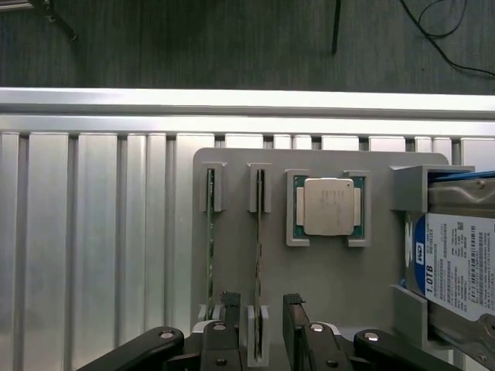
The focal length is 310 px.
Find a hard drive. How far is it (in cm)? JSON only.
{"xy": [449, 239], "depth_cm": 18.8}
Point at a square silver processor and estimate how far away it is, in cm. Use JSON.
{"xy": [329, 196], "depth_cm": 22.9}
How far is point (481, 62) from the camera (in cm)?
115.0
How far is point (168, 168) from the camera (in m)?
0.253
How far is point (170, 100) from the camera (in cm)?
25.0
